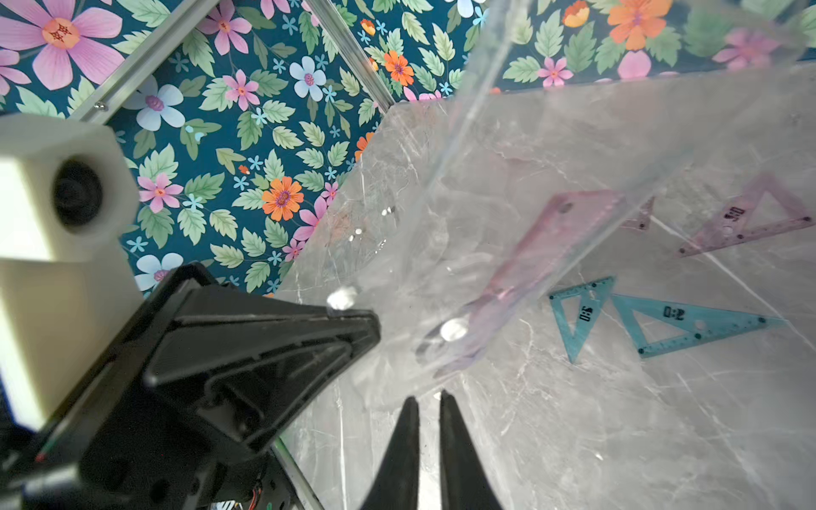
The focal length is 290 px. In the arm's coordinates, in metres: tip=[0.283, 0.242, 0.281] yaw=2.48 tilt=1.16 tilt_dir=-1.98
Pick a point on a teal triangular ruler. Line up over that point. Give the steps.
Teal triangular ruler: at (709, 324)
Spot straight below the gripper: (557, 451)
Offset right in the picture ≈ 0.162 m
Offset up in the picture ≈ 0.092 m
Picture right, in the arm's axes = (cos(yaw), sin(yaw)) = (cos(2.48), sin(2.48)) = (-0.789, 0.614)
Picture up, in the arm's axes = (-sin(yaw), cos(yaw)) = (-0.614, -0.789)
Move = offset right × picture right + offset up × picture up = 0.162 × (-0.789, 0.614) + 0.092 × (-0.614, -0.789) = (-0.184, 0.027) m
Goal = tip + move = (0.283, 0.242) + (-0.184, 0.027) = (0.099, 0.269) m
Length of the move = √((-0.184)² + 0.027²) = 0.186 m
Lined up before the move (within 0.02 m)? 0.186 ≥ 0.02, so no
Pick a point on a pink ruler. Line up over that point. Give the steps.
Pink ruler: at (723, 230)
Spot straight below the gripper: (557, 451)
Offset right in the picture ≈ 0.212 m
Offset up in the picture ≈ 0.177 m
Picture right, in the arm's axes = (cos(yaw), sin(yaw)) = (cos(2.48), sin(2.48)) = (-0.789, 0.614)
Picture up, in the arm's axes = (-sin(yaw), cos(yaw)) = (-0.614, -0.789)
Move = offset right × picture right + offset up × picture up = 0.212 × (-0.789, 0.614) + 0.177 × (-0.614, -0.789) = (-0.276, -0.009) m
Goal = tip + move = (0.283, 0.242) + (-0.276, -0.009) = (0.007, 0.233) m
Length of the move = √((-0.276)² + (-0.009)²) = 0.276 m
Lined up before the move (within 0.02 m)? 0.276 ≥ 0.02, so no
